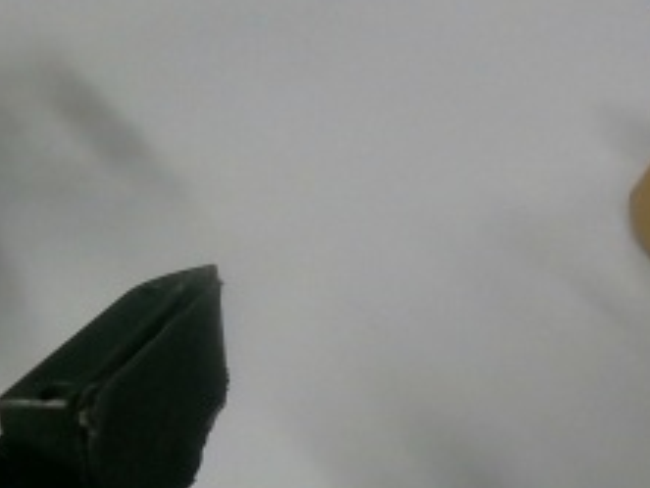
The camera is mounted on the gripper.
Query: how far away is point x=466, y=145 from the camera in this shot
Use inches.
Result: 11.2 inches, roughly.
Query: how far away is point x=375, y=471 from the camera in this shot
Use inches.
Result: 7.9 inches, roughly.
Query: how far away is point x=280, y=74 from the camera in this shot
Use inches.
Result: 13.9 inches, roughly.
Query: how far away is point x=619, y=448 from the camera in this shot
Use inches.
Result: 7.2 inches, roughly.
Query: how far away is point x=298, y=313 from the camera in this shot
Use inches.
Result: 9.8 inches, roughly.
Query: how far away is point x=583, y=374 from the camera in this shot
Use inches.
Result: 8.0 inches, roughly.
